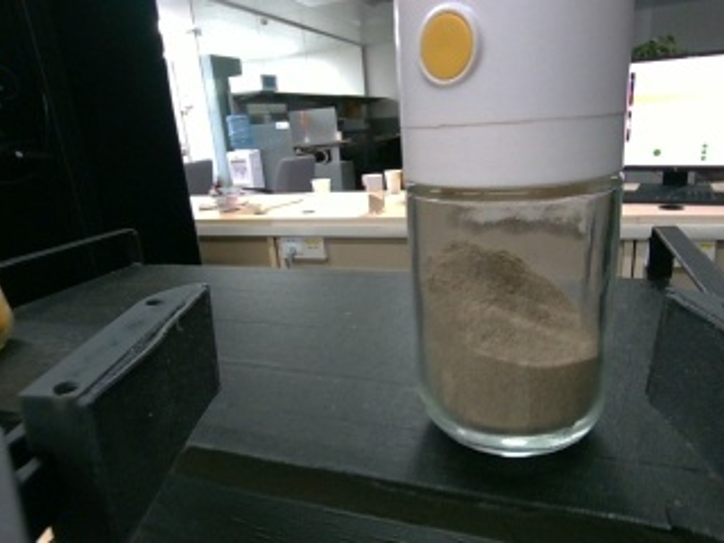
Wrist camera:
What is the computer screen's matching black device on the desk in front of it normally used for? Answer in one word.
Typing
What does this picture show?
It shows a glass container of brownish powder with a white top, standing on a black surface between gripper jaws in an office-like room.
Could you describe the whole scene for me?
A glass container partly filled with greyish-brown powder and topped with a white cover stands on a black surface, with dark gripper jaws on either side. Behind it is an office-like room with light desks, paper cups, chairs and a lit computer monitor.
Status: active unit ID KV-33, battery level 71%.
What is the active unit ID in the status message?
The active unit ID is KV-33.
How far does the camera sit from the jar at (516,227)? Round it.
0.12 m
